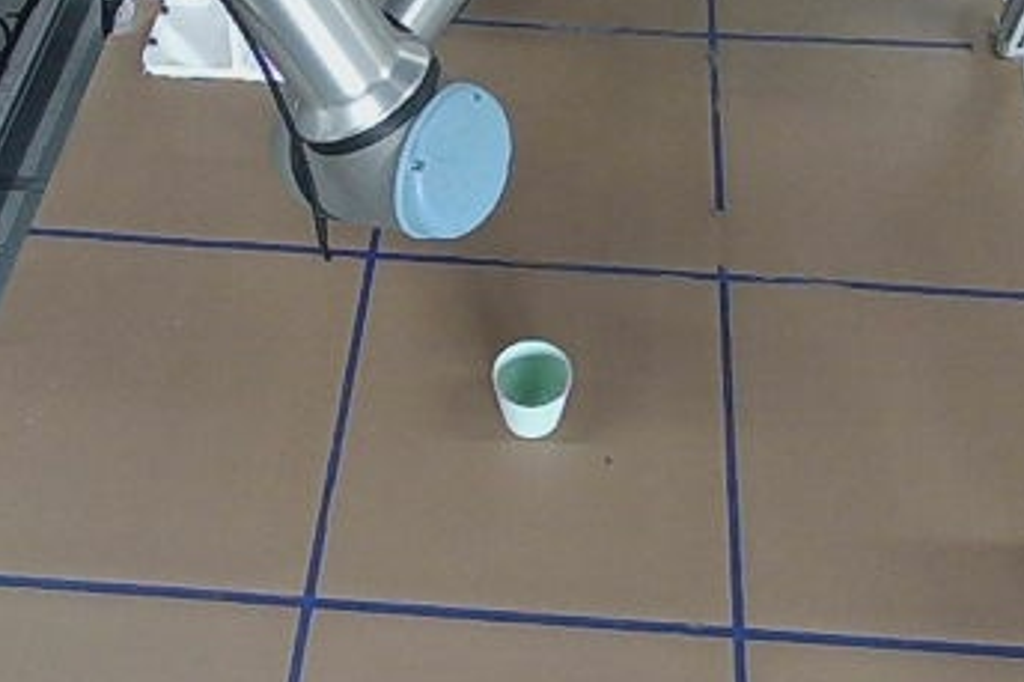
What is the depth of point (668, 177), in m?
1.316
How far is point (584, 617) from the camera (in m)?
1.011
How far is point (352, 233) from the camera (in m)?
1.267
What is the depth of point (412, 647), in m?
0.999
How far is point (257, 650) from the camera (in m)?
0.998
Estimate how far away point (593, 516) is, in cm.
106.9
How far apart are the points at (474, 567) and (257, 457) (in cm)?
24.9
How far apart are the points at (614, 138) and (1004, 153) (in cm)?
47.7
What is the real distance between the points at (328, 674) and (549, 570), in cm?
22.1
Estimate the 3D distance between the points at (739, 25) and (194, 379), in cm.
84.6
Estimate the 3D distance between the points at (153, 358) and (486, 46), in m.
0.597
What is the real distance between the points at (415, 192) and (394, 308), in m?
0.437
